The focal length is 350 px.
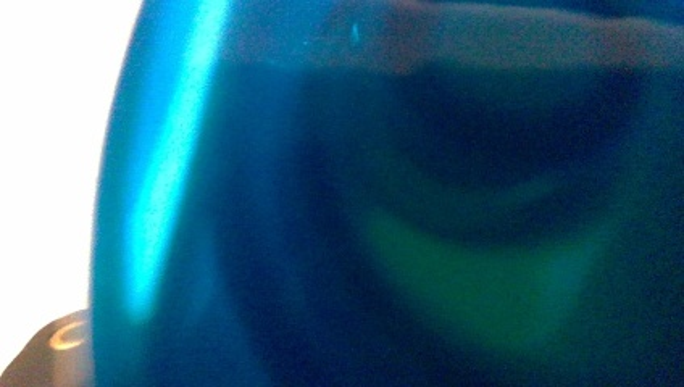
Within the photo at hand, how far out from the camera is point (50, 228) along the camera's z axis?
0.183 m

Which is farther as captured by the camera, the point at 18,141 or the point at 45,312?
the point at 18,141

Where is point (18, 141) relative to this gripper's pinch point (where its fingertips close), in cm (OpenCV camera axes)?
(-19.3, -3.7, 8.4)

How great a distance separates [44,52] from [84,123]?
0.059m

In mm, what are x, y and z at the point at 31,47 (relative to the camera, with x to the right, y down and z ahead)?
(-191, -90, 213)

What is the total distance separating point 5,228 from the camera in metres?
0.184

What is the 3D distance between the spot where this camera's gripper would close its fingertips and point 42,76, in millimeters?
225

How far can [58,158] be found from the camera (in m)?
0.194

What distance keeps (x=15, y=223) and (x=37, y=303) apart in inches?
1.82

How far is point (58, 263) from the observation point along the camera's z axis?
0.178 m

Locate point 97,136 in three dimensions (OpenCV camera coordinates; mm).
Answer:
(-138, -33, 196)

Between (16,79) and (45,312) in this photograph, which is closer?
(45,312)

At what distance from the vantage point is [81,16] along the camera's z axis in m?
0.218

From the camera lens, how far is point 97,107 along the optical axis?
20.1cm

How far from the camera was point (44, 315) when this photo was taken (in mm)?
172

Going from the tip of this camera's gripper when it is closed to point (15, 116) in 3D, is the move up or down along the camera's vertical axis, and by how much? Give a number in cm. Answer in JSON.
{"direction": "up", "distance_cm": 5.2}

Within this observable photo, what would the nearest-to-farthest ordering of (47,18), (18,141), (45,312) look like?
(45,312) → (18,141) → (47,18)

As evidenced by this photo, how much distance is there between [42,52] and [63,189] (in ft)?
0.304

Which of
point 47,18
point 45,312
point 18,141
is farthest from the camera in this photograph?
point 47,18

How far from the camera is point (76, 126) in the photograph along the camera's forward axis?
19.8cm

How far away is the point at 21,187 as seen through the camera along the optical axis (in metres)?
0.190

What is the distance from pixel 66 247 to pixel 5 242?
3.3 centimetres

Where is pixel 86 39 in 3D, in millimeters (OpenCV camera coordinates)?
(-158, -95, 214)

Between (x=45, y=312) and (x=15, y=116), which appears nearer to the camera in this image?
(x=45, y=312)

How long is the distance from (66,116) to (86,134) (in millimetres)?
18
